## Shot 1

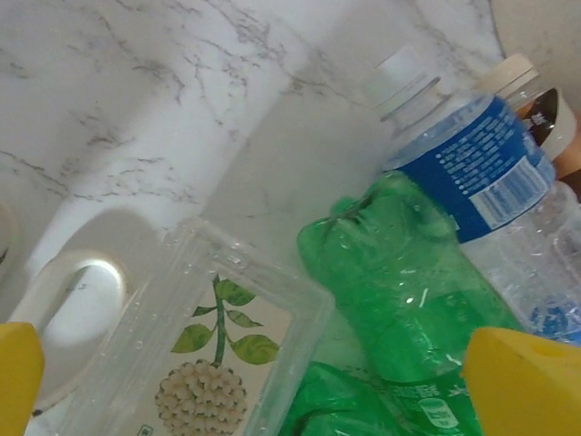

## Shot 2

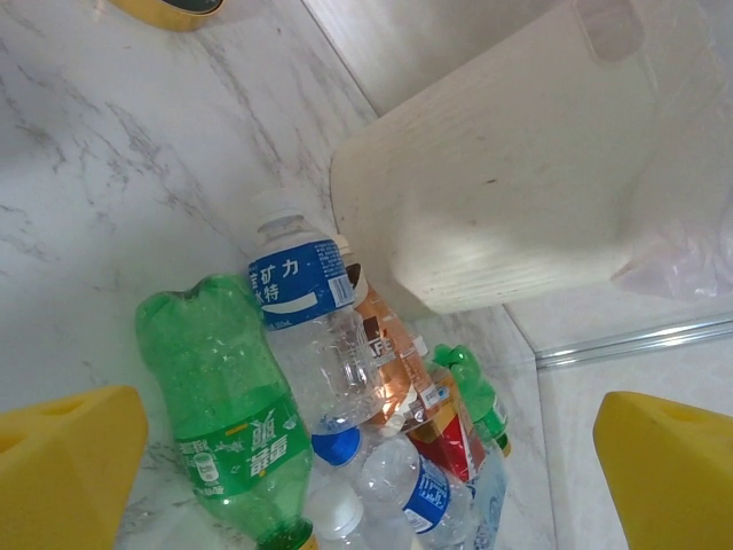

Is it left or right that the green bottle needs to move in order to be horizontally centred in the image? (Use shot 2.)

Right.

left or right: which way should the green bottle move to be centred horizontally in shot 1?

Left.

